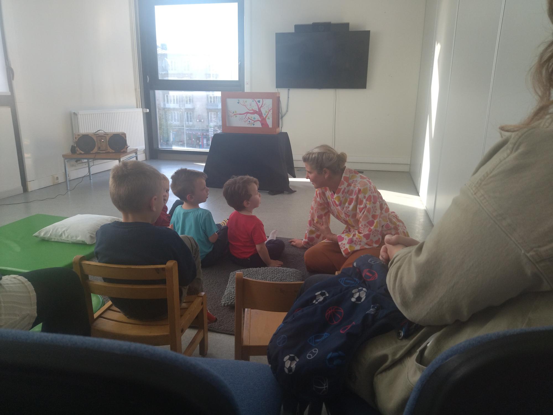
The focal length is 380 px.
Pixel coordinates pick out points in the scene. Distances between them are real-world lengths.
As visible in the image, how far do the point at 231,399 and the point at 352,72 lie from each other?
5.66 metres

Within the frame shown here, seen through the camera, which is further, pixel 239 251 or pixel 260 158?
pixel 260 158

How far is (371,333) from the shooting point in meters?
0.77

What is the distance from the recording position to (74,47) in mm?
4723

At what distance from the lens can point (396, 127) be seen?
18.6ft

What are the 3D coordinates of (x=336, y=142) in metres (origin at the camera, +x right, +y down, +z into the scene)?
(0.92, -0.99, 5.90)

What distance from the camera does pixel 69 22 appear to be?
4.61 m

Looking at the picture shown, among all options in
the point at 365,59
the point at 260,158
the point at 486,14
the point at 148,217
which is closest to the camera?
the point at 148,217

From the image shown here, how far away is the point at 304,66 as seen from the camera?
5590mm

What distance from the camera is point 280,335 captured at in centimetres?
85

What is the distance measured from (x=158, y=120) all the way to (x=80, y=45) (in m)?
1.80

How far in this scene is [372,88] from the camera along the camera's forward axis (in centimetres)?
559

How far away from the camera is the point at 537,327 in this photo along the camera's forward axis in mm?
410

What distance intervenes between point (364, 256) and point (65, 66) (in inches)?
192

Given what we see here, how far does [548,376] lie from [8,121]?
4.75m

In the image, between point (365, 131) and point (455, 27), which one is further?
point (365, 131)

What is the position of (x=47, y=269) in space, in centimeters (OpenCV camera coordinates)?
(-68, 19, 114)

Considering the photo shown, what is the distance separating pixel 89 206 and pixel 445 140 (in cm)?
329

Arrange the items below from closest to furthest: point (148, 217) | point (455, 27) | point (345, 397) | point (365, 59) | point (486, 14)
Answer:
point (345, 397) → point (148, 217) → point (486, 14) → point (455, 27) → point (365, 59)

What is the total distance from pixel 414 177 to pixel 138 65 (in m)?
4.52

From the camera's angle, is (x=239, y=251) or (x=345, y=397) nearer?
(x=345, y=397)

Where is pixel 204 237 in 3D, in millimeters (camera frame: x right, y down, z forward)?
(-443, 184, 2355)

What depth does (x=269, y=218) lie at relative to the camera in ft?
11.3
